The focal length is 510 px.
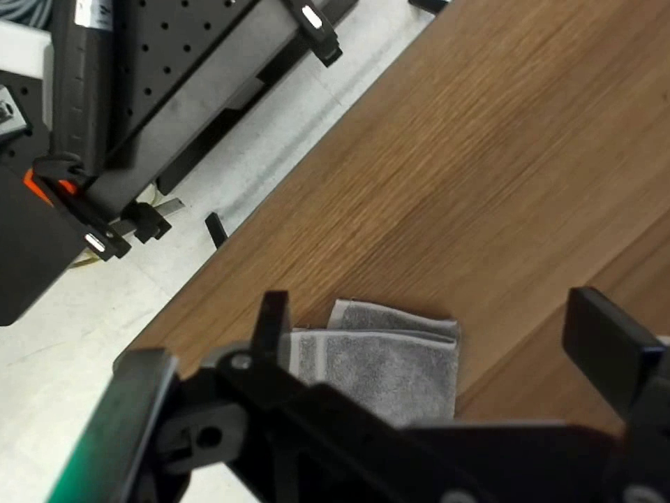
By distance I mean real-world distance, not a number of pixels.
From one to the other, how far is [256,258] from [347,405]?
0.421 m

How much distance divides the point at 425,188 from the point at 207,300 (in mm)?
242

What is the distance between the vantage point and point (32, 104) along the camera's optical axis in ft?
1.479

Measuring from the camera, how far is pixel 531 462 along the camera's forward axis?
87mm

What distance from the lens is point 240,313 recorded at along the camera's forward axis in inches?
20.49

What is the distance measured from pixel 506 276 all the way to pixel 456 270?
5.0cm

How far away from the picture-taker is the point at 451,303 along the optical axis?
0.512 m

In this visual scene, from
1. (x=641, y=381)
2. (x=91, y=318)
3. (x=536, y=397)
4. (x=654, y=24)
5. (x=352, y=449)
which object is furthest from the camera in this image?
(x=91, y=318)

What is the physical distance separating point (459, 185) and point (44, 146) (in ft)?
1.234

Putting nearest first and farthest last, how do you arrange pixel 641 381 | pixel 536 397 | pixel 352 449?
pixel 352 449, pixel 641 381, pixel 536 397

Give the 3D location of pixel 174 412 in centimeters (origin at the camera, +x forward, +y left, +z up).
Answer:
(10.4, 3.2, -3.2)

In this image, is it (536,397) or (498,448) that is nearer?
(498,448)

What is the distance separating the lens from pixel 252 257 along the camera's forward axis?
1.660 feet

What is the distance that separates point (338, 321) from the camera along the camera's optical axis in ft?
1.683

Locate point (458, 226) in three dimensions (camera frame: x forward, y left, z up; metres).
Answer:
(0.490, -0.119, 0.025)

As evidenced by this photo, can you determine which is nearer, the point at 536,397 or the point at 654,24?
the point at 654,24

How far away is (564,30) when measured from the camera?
0.436 m

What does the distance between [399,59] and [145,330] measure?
36.0cm

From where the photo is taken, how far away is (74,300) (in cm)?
128.1

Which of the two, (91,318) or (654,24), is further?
(91,318)

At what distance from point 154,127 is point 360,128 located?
18.2cm

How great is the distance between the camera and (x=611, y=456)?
0.079 meters

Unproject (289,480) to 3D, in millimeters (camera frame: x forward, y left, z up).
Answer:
(98, 9, -44)
